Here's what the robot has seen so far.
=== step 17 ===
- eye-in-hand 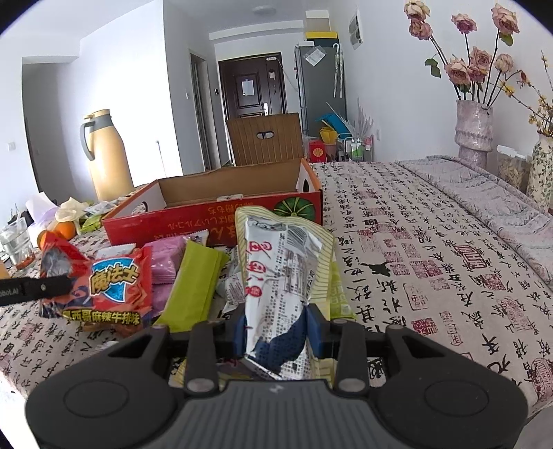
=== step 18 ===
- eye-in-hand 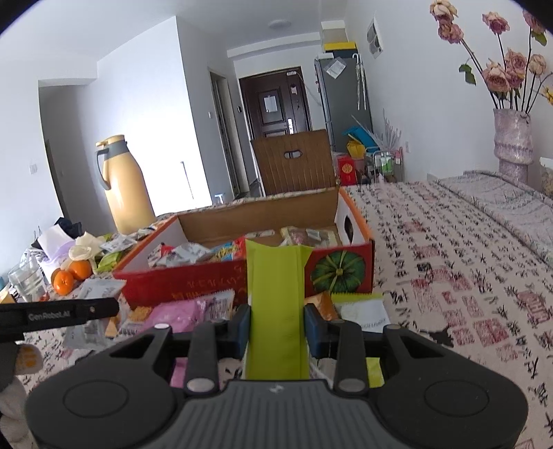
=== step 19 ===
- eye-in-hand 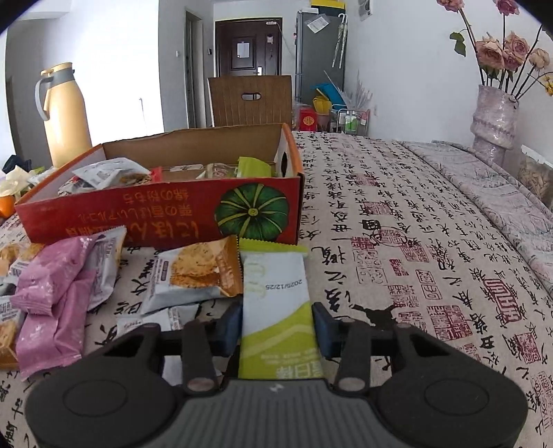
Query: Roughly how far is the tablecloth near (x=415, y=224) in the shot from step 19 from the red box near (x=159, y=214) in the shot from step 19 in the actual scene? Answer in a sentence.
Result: Measured in 3D, the distance from the tablecloth near (x=415, y=224) in the shot from step 19 to the red box near (x=159, y=214) in the shot from step 19 is 0.9 feet.
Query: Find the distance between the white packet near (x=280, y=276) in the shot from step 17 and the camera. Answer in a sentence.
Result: From where the picture was taken, the white packet near (x=280, y=276) in the shot from step 17 is about 0.4 feet away.
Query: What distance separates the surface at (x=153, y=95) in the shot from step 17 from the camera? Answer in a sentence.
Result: The depth at the surface at (x=153, y=95) in the shot from step 17 is 7.5 feet.
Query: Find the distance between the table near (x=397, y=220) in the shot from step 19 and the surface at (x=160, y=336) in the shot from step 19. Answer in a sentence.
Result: A string stretched from the table near (x=397, y=220) in the shot from step 19 to the surface at (x=160, y=336) in the shot from step 19 would measure 0.9 feet.
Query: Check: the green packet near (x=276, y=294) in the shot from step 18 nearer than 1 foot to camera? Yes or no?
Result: Yes.
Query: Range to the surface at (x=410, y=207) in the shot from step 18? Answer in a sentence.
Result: The z-distance from the camera to the surface at (x=410, y=207) in the shot from step 18 is 1.6 feet.
